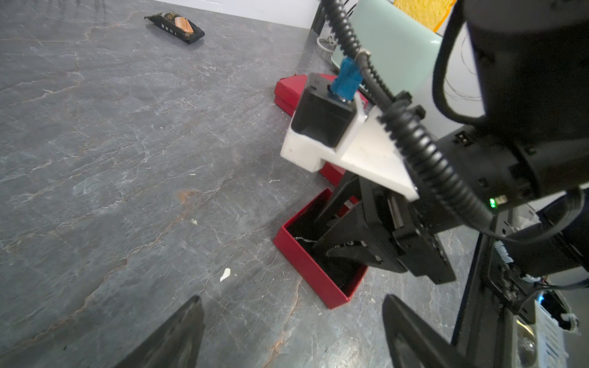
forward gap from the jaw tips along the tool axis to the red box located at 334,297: 5.8 cm.
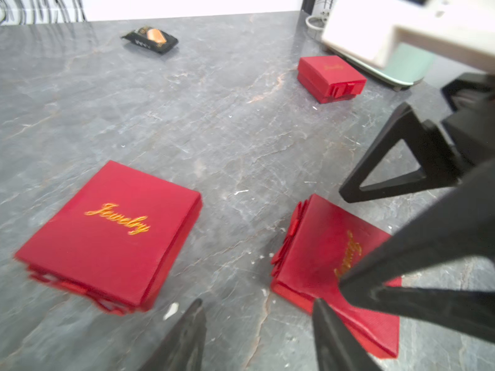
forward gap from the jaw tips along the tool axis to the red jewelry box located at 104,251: 4.1 cm.
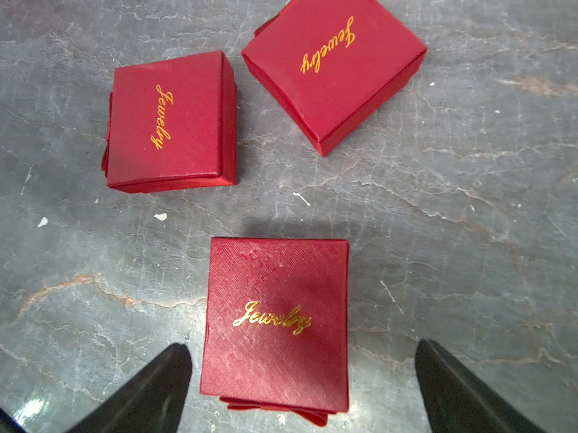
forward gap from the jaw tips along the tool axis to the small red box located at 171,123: 11.0 cm.
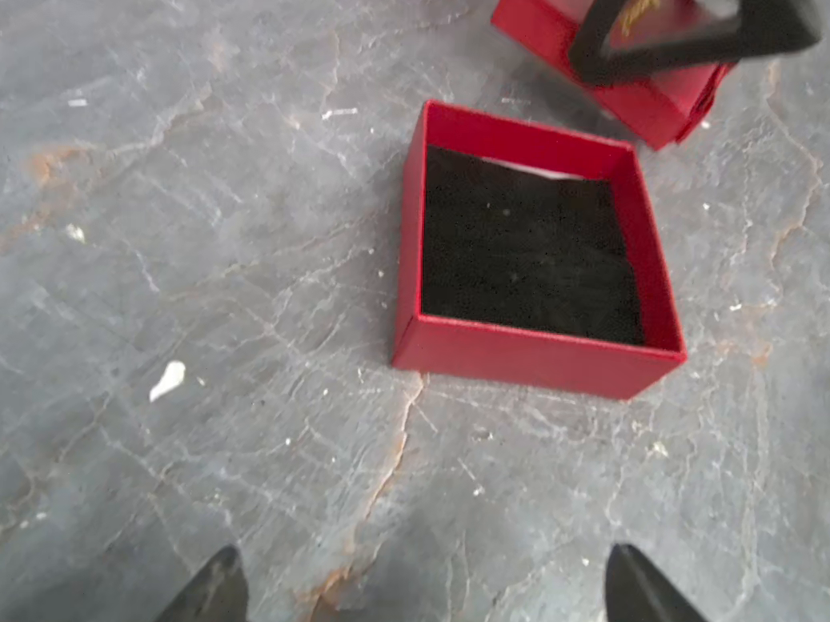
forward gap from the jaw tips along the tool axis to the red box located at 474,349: 6.4 cm.
